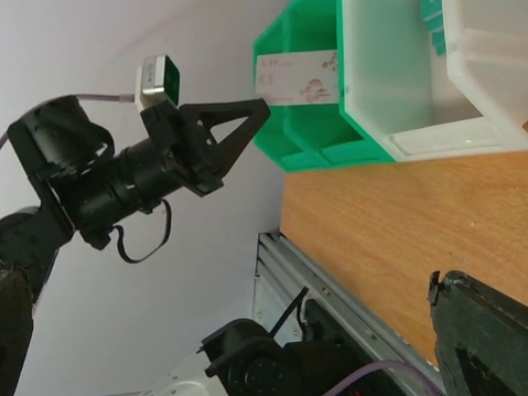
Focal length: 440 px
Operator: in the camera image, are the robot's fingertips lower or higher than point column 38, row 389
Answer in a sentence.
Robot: In the camera image, the robot's fingertips appear higher than point column 38, row 389.
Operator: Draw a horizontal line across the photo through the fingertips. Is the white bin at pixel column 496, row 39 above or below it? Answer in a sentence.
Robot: In the photo, the white bin at pixel column 496, row 39 is above the fingertips.
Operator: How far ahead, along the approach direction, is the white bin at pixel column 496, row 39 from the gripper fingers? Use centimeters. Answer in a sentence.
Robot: In the pointing direction, the distance still to close between the jaws and the white bin at pixel column 496, row 39 is 17.4 cm.
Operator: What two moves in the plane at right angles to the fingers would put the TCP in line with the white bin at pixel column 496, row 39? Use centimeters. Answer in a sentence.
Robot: The sideways and vertical offset from the gripper's axis to the white bin at pixel column 496, row 39 is 15.0 cm right and 1.8 cm up.
